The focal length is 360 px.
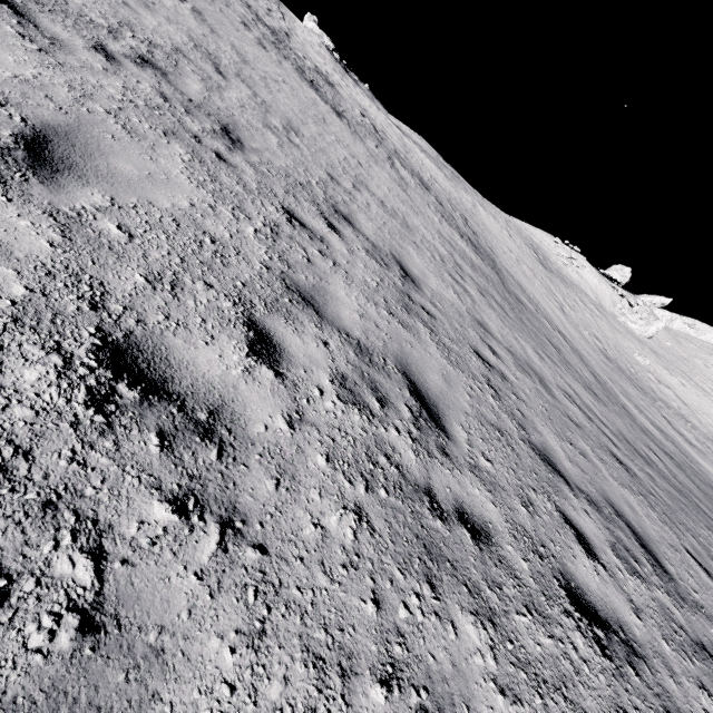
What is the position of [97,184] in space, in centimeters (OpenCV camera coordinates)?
(-224, -149, 308)

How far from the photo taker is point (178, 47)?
7969mm

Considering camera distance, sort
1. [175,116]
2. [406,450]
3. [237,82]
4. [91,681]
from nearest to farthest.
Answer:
[91,681] → [406,450] → [175,116] → [237,82]

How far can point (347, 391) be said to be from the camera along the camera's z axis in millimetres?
3238

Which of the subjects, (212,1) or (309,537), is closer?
(309,537)

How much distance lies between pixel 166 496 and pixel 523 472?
3.95 meters

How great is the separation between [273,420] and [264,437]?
171 millimetres

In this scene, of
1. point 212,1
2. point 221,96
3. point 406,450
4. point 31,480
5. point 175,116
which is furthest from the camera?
point 212,1

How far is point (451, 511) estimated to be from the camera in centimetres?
297

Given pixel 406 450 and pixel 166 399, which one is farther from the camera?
pixel 406 450

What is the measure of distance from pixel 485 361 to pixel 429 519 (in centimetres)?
442

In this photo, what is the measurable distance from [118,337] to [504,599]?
3.21 meters

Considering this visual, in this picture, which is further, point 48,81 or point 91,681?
point 48,81

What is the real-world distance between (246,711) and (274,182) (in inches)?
257

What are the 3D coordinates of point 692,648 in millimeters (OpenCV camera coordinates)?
(3623, 3155, 3846)

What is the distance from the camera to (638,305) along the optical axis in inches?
1770

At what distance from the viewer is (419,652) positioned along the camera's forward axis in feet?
6.37

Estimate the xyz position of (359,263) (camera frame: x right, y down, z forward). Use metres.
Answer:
(0.05, -1.55, 5.92)

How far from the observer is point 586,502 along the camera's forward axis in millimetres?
4879

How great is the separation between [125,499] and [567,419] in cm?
795

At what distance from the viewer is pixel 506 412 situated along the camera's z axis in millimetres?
5387

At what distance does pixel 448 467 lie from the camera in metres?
3.40

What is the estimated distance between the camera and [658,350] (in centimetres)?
3884
